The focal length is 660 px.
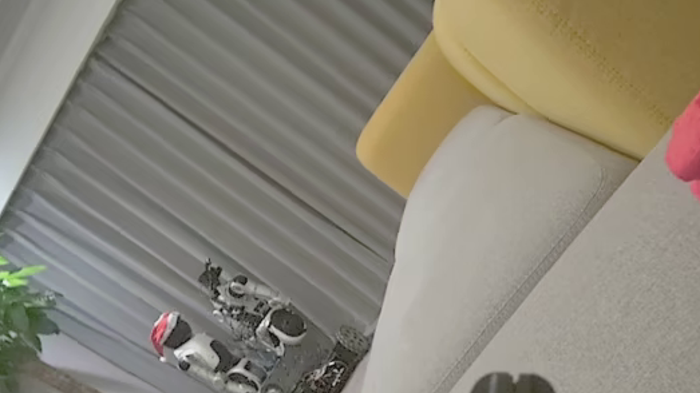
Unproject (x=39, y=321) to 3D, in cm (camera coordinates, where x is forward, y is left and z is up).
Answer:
(360.6, 150.6, -63.7)

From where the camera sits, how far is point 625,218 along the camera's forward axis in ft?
1.42

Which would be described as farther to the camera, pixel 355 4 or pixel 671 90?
pixel 355 4

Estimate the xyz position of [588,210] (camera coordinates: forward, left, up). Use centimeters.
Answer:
(71.8, -26.3, -1.0)

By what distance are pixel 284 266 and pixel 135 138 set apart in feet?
3.44

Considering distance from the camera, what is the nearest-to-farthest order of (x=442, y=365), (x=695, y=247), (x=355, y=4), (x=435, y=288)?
(x=695, y=247) < (x=442, y=365) < (x=435, y=288) < (x=355, y=4)

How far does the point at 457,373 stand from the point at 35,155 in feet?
12.99

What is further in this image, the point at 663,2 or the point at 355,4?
the point at 355,4

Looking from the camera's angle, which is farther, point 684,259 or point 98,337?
point 98,337

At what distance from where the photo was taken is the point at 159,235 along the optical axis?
13.962 feet

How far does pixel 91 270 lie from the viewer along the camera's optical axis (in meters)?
4.35

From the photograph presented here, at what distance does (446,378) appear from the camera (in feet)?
2.48

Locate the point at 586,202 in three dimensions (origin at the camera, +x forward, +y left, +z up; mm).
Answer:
(726, -264, -1)

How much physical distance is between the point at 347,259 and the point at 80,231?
1.53m

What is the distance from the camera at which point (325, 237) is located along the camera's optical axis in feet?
13.53

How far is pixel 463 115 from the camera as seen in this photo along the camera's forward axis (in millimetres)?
2966

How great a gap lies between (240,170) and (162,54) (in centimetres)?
70.1

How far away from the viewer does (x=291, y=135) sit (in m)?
4.07

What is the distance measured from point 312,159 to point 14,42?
1.51 metres

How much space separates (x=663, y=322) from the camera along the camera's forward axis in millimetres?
296

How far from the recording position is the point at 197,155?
13.593 feet

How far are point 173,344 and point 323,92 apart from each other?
5.476 ft

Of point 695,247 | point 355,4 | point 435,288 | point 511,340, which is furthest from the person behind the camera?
point 355,4
